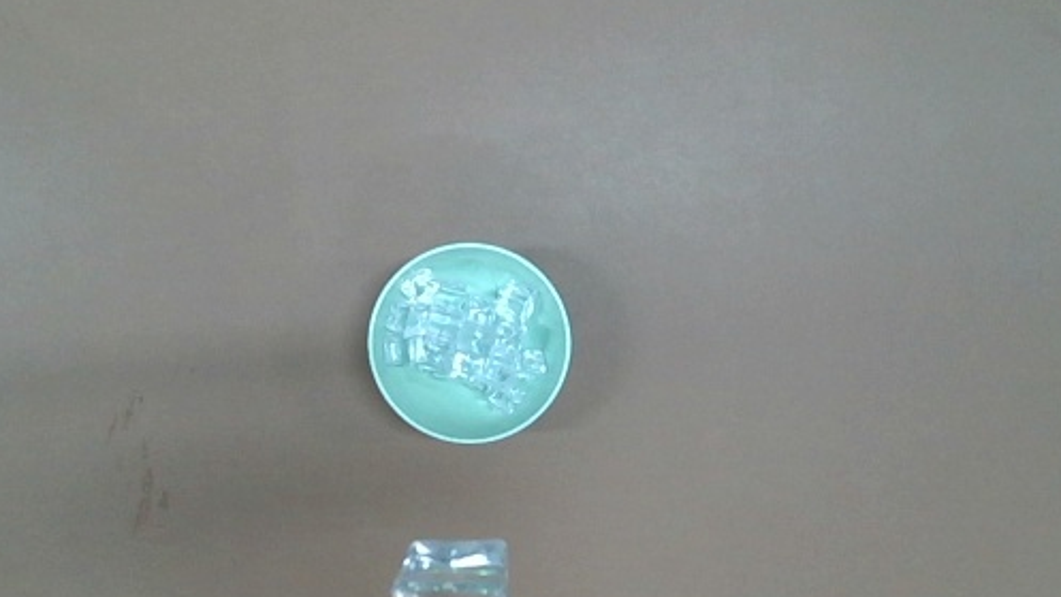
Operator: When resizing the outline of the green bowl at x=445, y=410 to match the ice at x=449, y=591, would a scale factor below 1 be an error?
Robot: no
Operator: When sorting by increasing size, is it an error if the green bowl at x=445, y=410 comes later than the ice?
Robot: no
